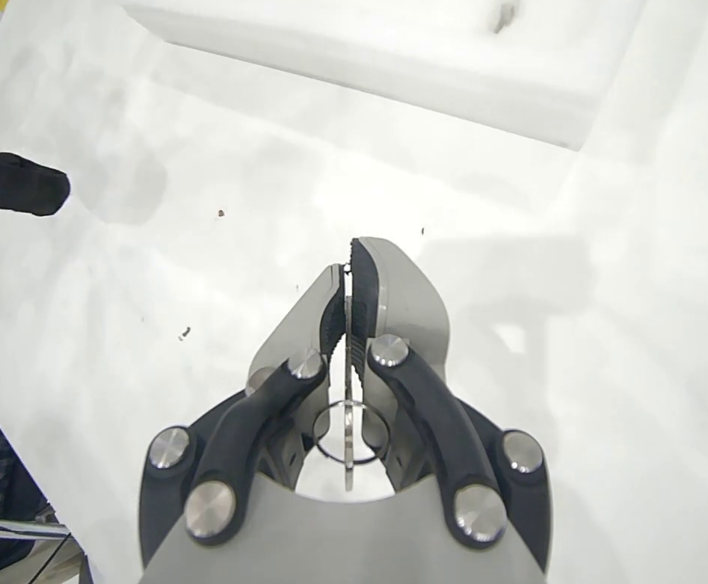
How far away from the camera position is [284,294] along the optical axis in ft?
0.69

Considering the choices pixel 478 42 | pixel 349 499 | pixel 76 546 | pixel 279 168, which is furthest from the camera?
pixel 76 546

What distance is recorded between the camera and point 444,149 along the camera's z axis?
0.17 metres

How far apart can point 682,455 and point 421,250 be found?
0.459ft

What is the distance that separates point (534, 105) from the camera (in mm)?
133

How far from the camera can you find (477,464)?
0.216 feet

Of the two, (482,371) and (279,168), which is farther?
(279,168)

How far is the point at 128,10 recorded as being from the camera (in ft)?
0.72

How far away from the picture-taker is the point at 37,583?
0.66 m

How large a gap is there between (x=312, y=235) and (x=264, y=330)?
0.06m

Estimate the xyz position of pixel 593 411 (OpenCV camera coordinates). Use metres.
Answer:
(0.102, 0.052, 0.150)

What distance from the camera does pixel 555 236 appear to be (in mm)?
156

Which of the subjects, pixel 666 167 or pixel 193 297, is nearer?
pixel 666 167

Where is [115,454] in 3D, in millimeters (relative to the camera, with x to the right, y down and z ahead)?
(-177, 120, 266)

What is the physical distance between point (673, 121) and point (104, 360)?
1.241 ft

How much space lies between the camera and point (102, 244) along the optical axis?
0.911 feet

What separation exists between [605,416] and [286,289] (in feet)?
0.55
